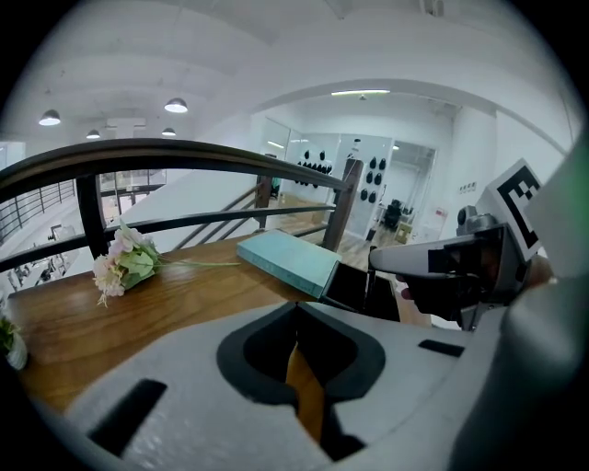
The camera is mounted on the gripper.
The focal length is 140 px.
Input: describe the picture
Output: A fisheye view from a gripper over a wooden surface with an artificial-looking flower stem and a light teal box or book, beside a dark railing in a bright white indoor space.
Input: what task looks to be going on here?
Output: Grippers seem to be handling or arranging items on a wooden surface, though the exact task isn't clear.
Input: the depth at the spot at pixel (363, 210)? Answer in m.
Output: I'd say 3.0 meters.
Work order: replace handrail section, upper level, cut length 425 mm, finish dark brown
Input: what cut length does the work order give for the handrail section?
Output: 425 mm
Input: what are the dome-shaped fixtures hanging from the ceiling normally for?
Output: Lighting the room
